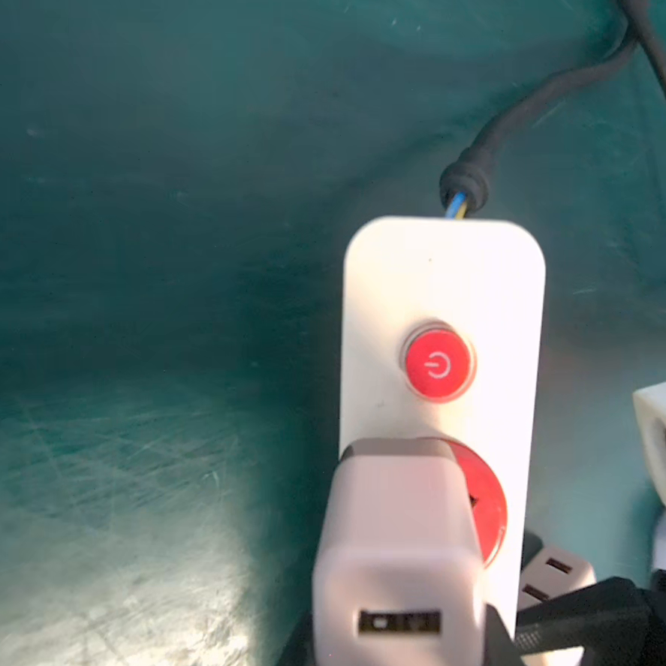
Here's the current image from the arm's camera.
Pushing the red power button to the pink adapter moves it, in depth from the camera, closer
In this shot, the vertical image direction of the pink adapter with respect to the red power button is down.
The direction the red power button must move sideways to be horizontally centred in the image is left.
